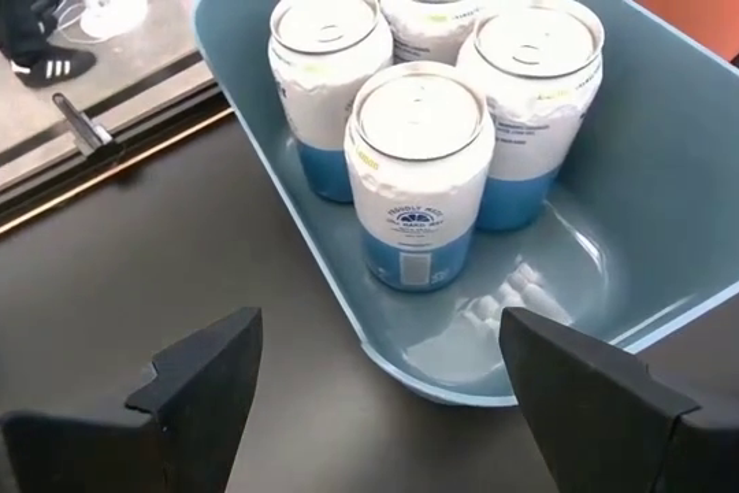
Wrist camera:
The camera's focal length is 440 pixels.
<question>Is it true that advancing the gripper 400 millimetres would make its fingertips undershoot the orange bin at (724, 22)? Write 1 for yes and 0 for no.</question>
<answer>0</answer>
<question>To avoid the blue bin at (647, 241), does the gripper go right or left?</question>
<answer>Left</answer>
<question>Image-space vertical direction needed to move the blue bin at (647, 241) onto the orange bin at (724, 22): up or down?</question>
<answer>Up</answer>
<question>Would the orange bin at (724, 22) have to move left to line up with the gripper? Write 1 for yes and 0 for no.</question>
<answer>1</answer>
